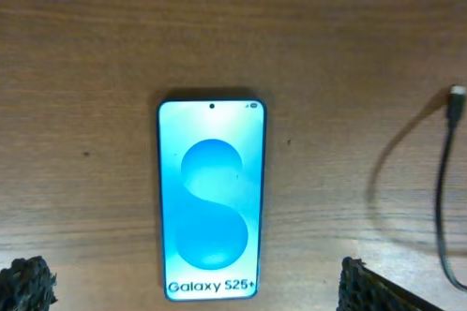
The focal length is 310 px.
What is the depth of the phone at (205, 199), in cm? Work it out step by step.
Real span ≈ 7.4 cm
Opposite edges: (160, 199), (262, 199)
Apparent span = 262 - 160 = 102 px
Distance from the camera = focal length * real span / apparent span = 310 * 7.4 / 102 = 22.5 cm
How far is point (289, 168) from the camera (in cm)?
23.1
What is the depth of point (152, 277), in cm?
24.4
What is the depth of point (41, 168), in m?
0.216
